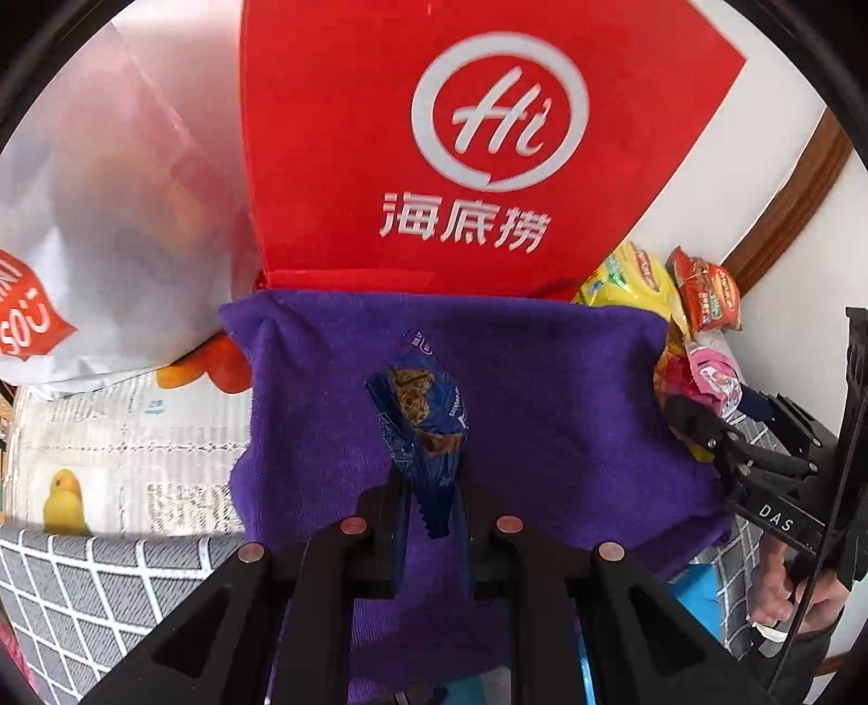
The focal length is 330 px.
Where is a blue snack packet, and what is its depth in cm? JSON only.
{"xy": [414, 395], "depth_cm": 9.6}
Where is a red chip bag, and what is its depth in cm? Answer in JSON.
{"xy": [706, 287], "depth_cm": 33.7}
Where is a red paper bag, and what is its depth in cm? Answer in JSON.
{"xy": [429, 145], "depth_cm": 12.3}
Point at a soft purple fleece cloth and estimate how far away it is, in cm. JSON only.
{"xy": [570, 439], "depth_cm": 21.3}
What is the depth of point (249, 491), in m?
0.130
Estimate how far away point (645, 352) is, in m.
0.256
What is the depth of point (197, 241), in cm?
14.0
